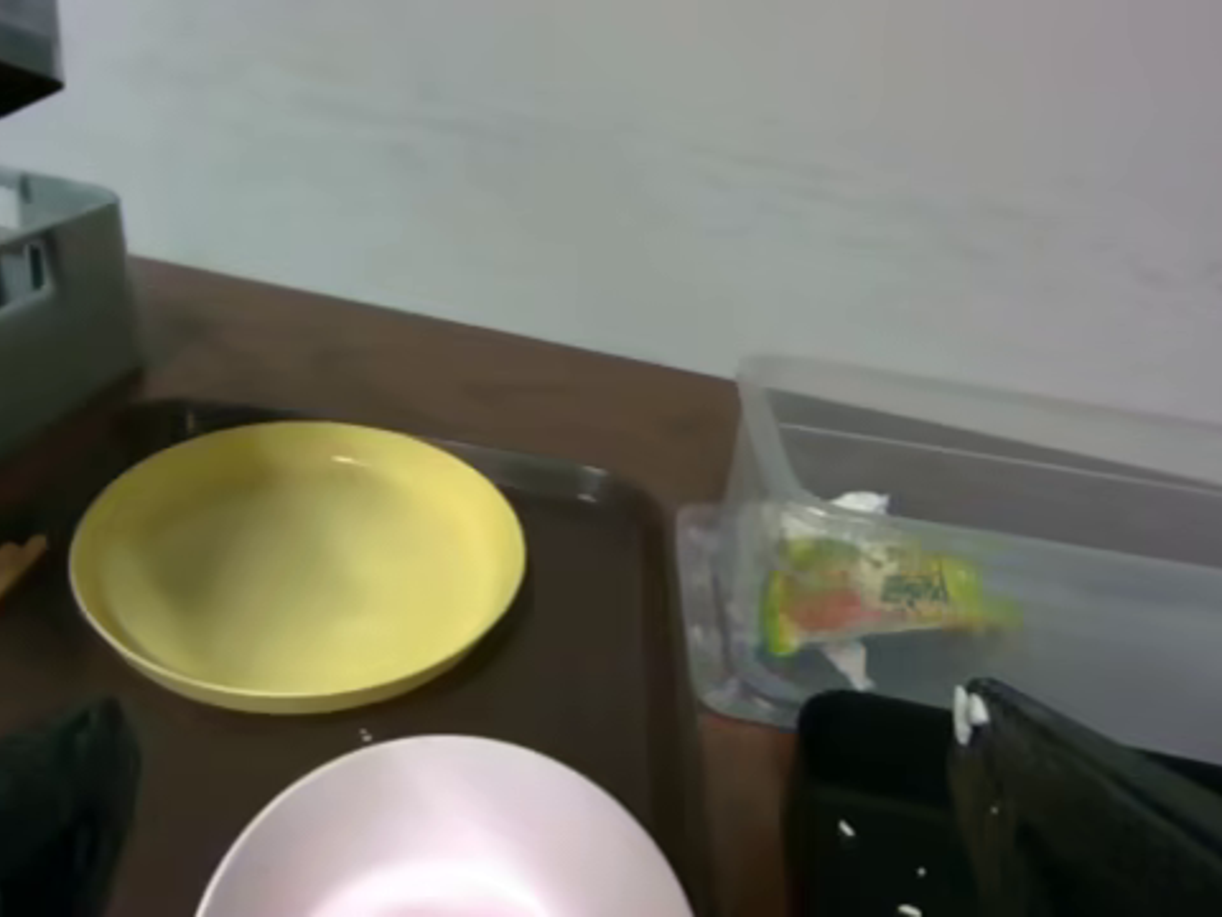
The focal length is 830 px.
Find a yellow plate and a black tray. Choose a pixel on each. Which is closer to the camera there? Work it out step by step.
Yellow plate: pixel (299, 548), depth: about 37.1 cm
Black tray: pixel (566, 686), depth: about 32.5 cm
Depths: 32.5 < 37.1
Answer: black tray
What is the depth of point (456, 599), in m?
0.350
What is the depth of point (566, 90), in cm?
54.0
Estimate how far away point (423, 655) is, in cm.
32.1
